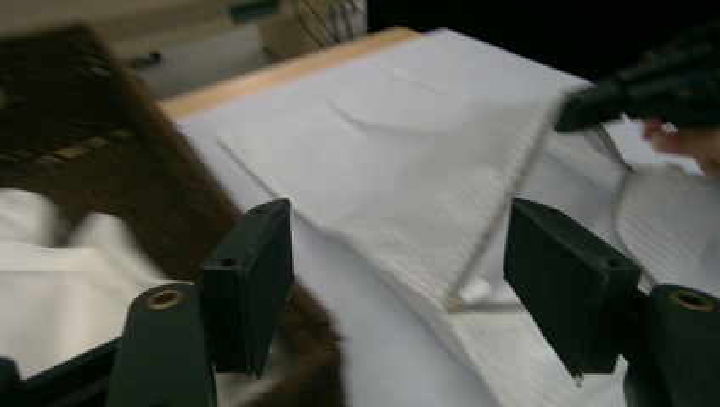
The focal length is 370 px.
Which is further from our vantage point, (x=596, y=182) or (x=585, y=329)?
(x=596, y=182)

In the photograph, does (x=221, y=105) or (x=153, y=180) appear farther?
(x=221, y=105)

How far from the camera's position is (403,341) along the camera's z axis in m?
0.237

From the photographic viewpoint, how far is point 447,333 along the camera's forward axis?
235 millimetres

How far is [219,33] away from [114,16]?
0.343 m

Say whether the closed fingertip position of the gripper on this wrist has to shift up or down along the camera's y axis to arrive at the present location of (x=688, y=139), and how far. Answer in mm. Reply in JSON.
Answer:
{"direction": "up", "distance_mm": 48}

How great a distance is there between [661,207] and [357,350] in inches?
11.27

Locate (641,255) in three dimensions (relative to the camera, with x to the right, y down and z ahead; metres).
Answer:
(0.216, 0.040, 0.281)

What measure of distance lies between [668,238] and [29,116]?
0.560 meters

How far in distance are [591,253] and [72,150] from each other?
449mm

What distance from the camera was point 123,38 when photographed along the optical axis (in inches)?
47.49

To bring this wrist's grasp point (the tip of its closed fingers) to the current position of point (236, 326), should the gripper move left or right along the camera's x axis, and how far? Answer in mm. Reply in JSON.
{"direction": "left", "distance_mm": 33}

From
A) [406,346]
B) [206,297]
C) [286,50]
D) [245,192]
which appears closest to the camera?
[206,297]

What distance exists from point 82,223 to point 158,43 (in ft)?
4.033

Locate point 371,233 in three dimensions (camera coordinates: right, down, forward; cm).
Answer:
(0.9, 2.3, 29.3)

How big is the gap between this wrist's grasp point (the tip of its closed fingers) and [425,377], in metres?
0.148

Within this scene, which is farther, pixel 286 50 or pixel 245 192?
pixel 286 50

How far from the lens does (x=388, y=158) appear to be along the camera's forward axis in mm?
372

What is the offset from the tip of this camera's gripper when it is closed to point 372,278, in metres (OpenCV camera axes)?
(0.000, 0.048, 0.157)

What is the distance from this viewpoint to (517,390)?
0.706 ft

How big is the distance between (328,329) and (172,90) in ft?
6.062

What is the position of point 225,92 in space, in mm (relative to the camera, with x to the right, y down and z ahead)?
(-179, -148, 487)

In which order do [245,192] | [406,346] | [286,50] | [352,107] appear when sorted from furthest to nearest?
1. [286,50]
2. [352,107]
3. [245,192]
4. [406,346]

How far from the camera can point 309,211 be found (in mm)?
320

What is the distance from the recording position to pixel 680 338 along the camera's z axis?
2.16 inches

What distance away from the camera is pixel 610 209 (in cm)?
31.8

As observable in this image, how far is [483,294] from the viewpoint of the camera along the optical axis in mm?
261
